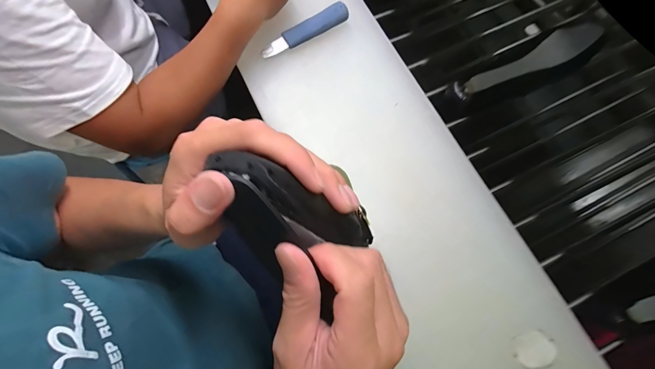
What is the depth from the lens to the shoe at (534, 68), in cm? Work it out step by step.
Edge pixels: (458, 103), (604, 28)
True span across the view ~ 27.1 cm
Apparent span = sqrt((604 - 458)**2 + (103 - 28)**2) = 164 px
Focal length ~ 310 px
Depth = focal length * true span / apparent span = 310 * 27.1 / 164 = 51.2 cm
